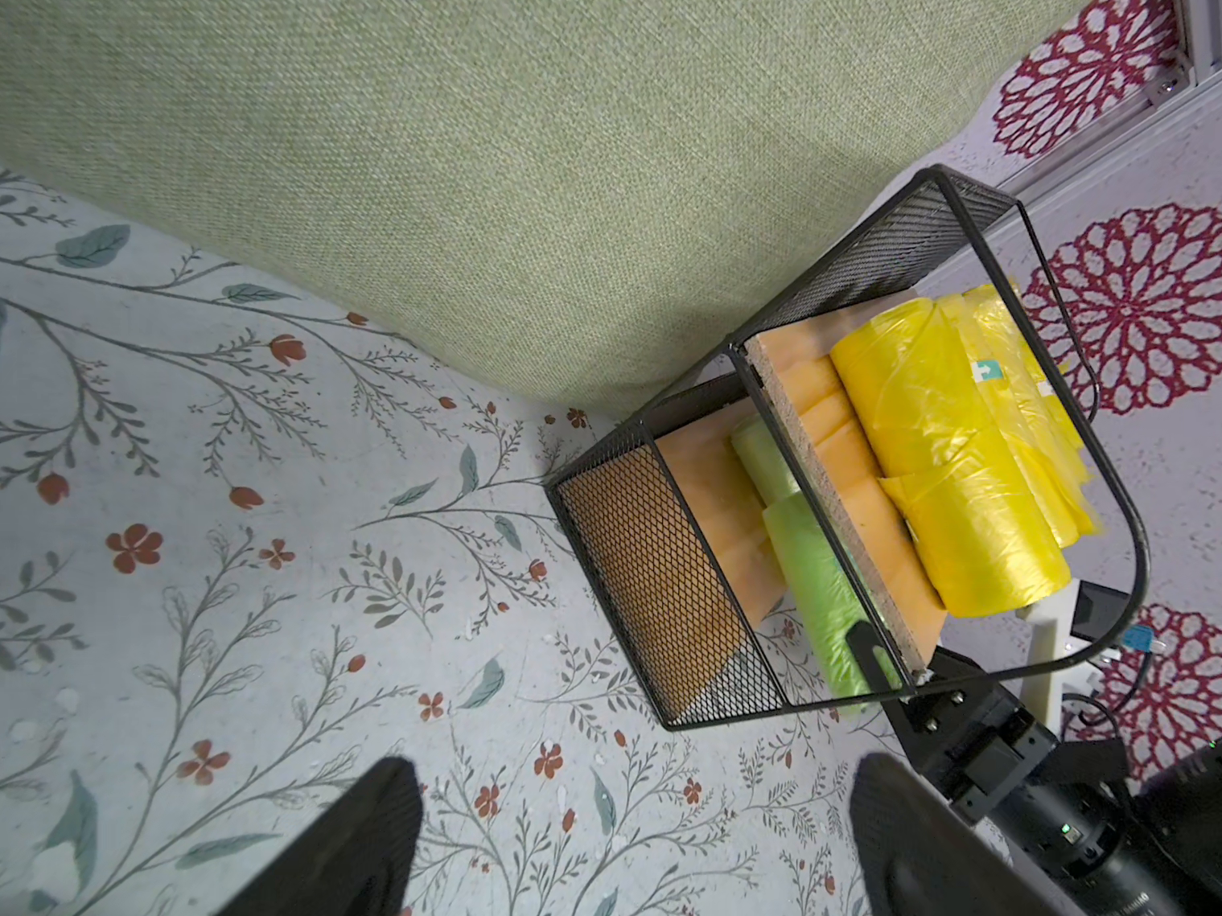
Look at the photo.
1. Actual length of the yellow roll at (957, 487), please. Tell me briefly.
Looks like 130mm.
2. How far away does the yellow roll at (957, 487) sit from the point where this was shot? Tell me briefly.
Estimated at 230mm.
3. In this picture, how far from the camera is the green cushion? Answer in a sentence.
It's 199mm away.
